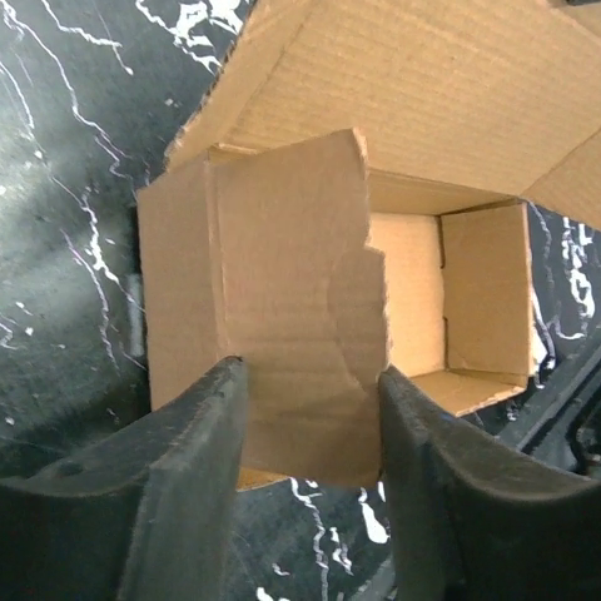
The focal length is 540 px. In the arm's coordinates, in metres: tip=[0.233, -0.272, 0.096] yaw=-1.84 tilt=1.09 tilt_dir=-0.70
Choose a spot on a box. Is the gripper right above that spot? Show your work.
Box: at (401, 113)
Where the gripper would land: (307, 370)
Offset right in the picture ≈ 0.036 m
Offset up in the picture ≈ 0.081 m
Picture right, in the arm's axes = (cos(yaw), sin(yaw)) = (cos(-1.84), sin(-1.84)) = (-0.266, -0.964)
Picture up, in the arm's axes = (-sin(yaw), cos(yaw)) = (0.964, -0.266)
Move = offset right * picture right + offset up * picture up = 0.036 * (-0.266, -0.964) + 0.081 * (0.964, -0.266) = (0.069, -0.056) m
New position = tip + move = (0.233, -0.272) + (0.069, -0.056) = (0.302, -0.328) m
Length of the move = sqrt(0.069^2 + (-0.056)^2) = 0.089 m
Lined up (within 0.02 m)? 0.089 >= 0.02, so no
